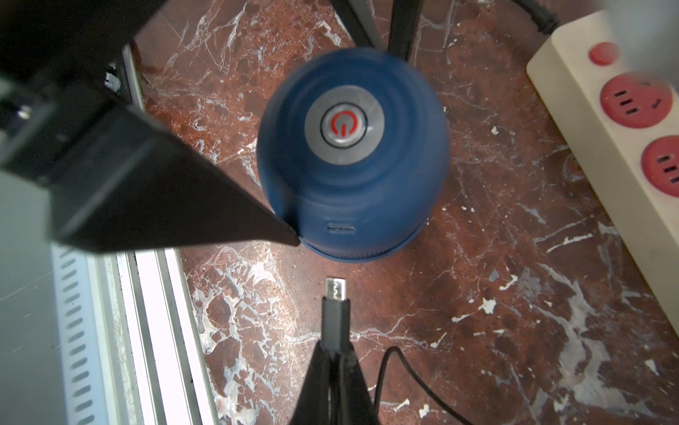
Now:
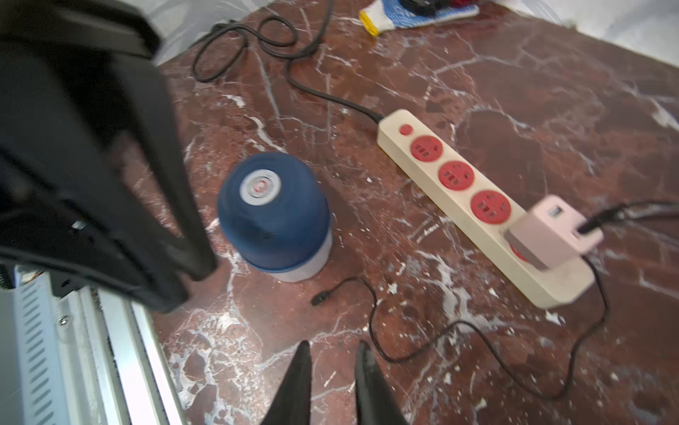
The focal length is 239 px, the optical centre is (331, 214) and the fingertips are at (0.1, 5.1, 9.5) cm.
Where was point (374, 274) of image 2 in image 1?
[464, 278]
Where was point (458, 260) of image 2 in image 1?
[608, 300]
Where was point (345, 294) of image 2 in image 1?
[416, 290]
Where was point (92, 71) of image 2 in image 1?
out of view
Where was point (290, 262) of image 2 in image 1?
[358, 256]
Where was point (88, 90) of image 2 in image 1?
out of view
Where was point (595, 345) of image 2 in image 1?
out of view
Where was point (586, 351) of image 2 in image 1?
out of view
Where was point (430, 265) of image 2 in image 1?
[558, 292]
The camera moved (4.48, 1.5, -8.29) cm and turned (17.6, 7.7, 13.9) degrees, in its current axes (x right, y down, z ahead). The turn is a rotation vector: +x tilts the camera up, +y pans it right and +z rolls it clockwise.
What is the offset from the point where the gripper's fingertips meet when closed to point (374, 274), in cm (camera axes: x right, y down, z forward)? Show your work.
Match in image 1: (464, 278)
Lens distortion: small
Without the rotation = (464, 278) rotated by (-17.6, -7.7, -13.9) degrees = (458, 324)
Disparity in x = 458 - 374 = 84 px
Pixels from centre = 458 - 331 = 127 px
Depth = (focal length × move right - pixels from centre × move ahead) / disparity = (239 × 4.48 - 127 × (-8.29)) / 84 = (1070.72 - (-1052.83)) / 84 = 2123.55 / 84 = 25.3 cm
Right of the camera ≈ 4.5 cm
Down from the camera ≈ 5.9 cm
From the fingertips = (right, down, depth) - fingertips = (4.5, 5.9, 25.3) - (0.1, 5.1, 9.5) = (4.4, 0.8, 15.8) cm
Between the fingers? no
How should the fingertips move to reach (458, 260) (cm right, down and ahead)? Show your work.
Match in image 1: (608, 300)
Lens distortion: small
Without the rotation = (608, 300) rotated by (-17.6, -7.7, -13.9) degrees = (588, 306)
Disparity in x = 588 - 458 = 130 px
Pixels from centre = 588 - 331 = 257 px
Depth = (focal length × move right - pixels from centre × move ahead) / disparity = (239 × 4.48 - 257 × (-8.29)) / 130 = (1070.72 - (-2130.53)) / 130 = 3201.25 / 130 = 24.6 cm
Right of the camera ≈ 13.1 cm
Down from the camera ≈ 4.4 cm
From the fingertips = (right, down, depth) - fingertips = (13.1, 4.4, 24.6) - (0.1, 5.1, 9.5) = (13.0, -0.7, 15.1) cm
Between the fingers? no
